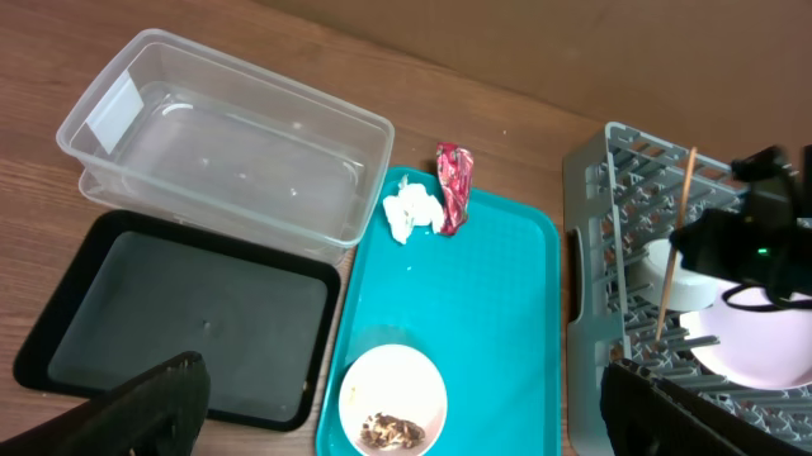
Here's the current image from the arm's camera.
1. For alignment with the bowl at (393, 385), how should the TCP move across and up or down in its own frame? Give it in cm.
2 cm left, 30 cm down
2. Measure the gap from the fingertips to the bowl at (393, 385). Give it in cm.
about 41 cm
